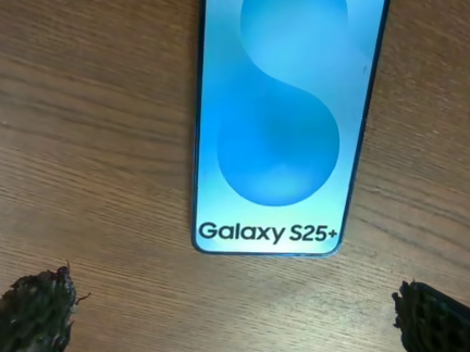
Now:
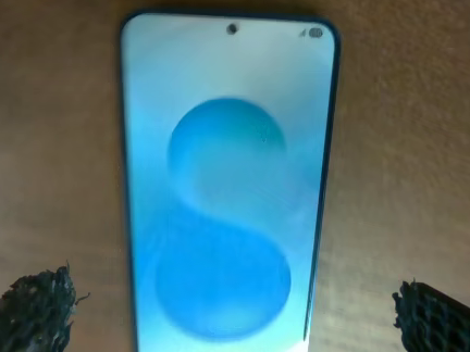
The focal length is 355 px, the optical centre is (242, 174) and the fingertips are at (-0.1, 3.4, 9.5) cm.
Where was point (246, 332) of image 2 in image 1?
[293, 202]
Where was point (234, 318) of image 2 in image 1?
[283, 187]
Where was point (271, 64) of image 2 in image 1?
out of view
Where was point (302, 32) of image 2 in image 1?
out of view
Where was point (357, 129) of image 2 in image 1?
[410, 8]
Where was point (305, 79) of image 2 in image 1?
out of view
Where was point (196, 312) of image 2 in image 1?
[250, 178]
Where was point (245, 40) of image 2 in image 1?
out of view
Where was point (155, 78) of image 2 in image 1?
out of view
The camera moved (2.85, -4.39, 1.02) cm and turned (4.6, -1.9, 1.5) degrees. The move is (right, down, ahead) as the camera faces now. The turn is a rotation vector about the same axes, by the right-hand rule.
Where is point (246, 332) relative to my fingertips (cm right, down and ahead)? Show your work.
Match in image 1: (293, 202)
Lens distortion: small
With the camera's turn undone = (293, 202) rotated by (-4.6, 1.9, -1.5) degrees = (307, 230)
Parallax in y = 230 - 332 = -102 px
Pixels from centre = 230 - 174 = 56 px
Depth = (focal length * move down - pixels from centre * move ahead) / parallax = (355 * (-4.39) - 56 * 1.02) / (-102) = (-1558.45 - 57.12) / (-102) = -1615.57 / (-102) = 15.8 cm
Right of the camera = (x - centre x) * depth / focal length = (246 - 242) * 15.8 / 355 = 0.2 cm
Down from the camera = (y - centre y) * depth / focal length = (332 - 174) * 15.8 / 355 = 7.0 cm
From the fingertips = (right, down, depth) - fingertips = (0.2, 7.0, 15.8) - (-0.1, 3.4, 9.5) = (0.3, 3.6, 6.3) cm
Between the fingers? no
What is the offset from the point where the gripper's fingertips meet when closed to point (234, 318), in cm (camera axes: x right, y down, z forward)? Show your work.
Match in image 1: (283, 187)
Lens distortion: small
With the camera's turn undone = (283, 187) rotated by (-4.6, 1.9, -1.5) degrees = (296, 215)
Parallax in y = 215 - 318 = -103 px
Pixels from centre = 215 - 174 = 41 px
Depth = (focal length * move down - pixels from centre * move ahead) / parallax = (355 * (-4.39) - 41 * 1.02) / (-103) = (-1558.45 - 41.82) / (-103) = -1600.27 / (-103) = 15.5 cm
Right of the camera = (x - centre x) * depth / focal length = (234 - 242) * 15.5 / 355 = -0.3 cm
Down from the camera = (y - centre y) * depth / focal length = (318 - 174) * 15.5 / 355 = 6.3 cm
From the fingertips = (right, down, depth) - fingertips = (-0.3, 6.3, 15.5) - (-0.1, 3.4, 9.5) = (-0.2, 2.9, 6.0) cm
Between the fingers? no
